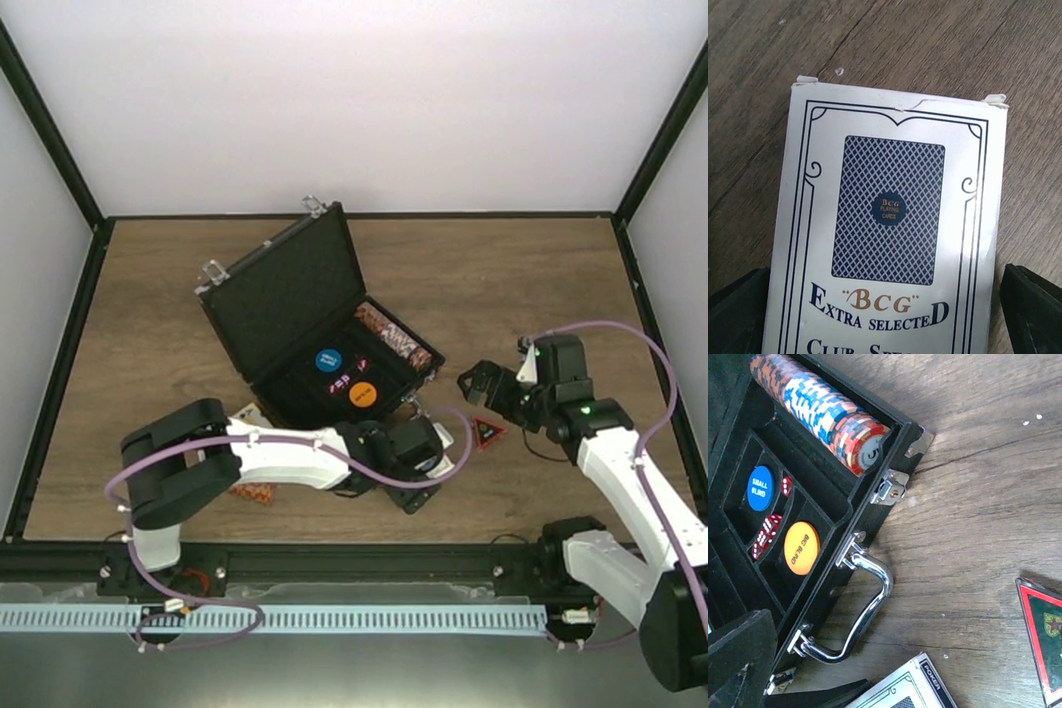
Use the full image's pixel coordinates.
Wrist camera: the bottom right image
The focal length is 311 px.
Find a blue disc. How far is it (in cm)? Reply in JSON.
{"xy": [759, 487], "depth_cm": 32.7}
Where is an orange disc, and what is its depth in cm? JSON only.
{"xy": [799, 548], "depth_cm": 28.5}
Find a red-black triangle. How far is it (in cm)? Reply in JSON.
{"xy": [1049, 632], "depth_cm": 16.2}
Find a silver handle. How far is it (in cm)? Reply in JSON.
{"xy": [870, 610], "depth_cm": 23.3}
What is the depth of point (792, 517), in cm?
29.1
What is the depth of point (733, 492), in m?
0.341
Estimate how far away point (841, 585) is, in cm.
25.7
